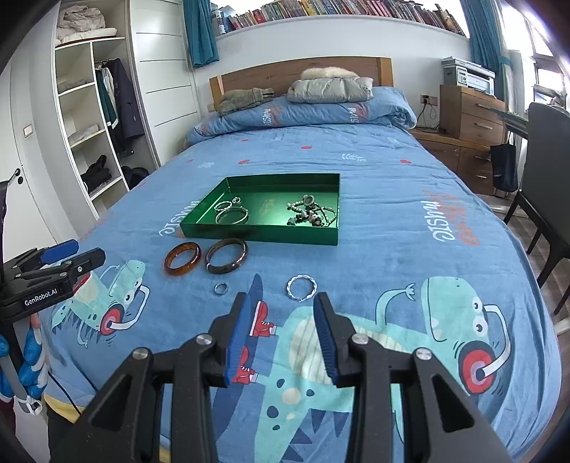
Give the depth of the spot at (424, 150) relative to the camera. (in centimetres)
around 76.0 centimetres

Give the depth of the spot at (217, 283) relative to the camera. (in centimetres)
around 31.3 centimetres

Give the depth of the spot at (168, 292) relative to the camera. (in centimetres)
around 31.4 centimetres

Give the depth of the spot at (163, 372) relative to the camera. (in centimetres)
around 6.1 centimetres

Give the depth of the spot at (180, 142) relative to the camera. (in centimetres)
around 162.7 centimetres

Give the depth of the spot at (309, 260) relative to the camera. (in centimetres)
around 32.2 centimetres

